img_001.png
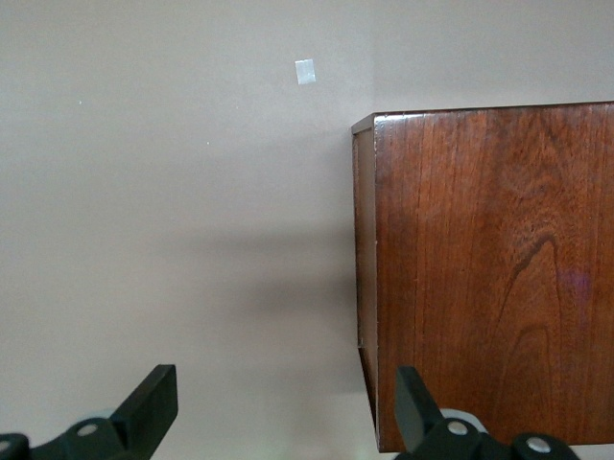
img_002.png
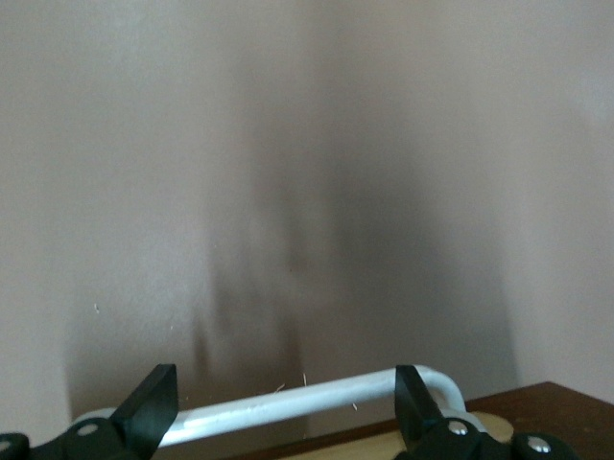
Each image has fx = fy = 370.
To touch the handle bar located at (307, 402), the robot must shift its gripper 9mm right, 9mm down and 7mm back.
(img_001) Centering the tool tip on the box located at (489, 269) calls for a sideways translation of 176mm right.
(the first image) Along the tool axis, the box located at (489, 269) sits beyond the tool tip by 180mm.
